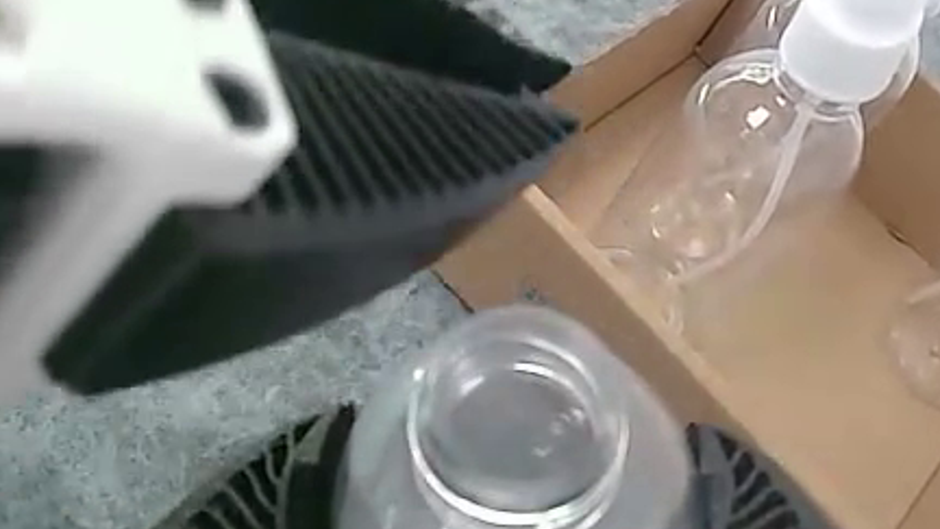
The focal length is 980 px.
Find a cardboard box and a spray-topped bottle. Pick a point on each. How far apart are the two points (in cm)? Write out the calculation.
Cardboard box: at (930, 493), depth ≈ 31.5 cm
Spray-topped bottle: at (762, 149), depth ≈ 24.4 cm
Gap across the image ≈ 12.5 cm
Depth gap = 31.5 − 24.4 = 7.1 cm
Distance = √(gap across the image² + depth gap²) = √(12.5² + 7.1²) = 14.4 cm
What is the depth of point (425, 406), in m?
0.117
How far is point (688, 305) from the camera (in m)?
0.321
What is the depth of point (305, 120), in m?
0.094
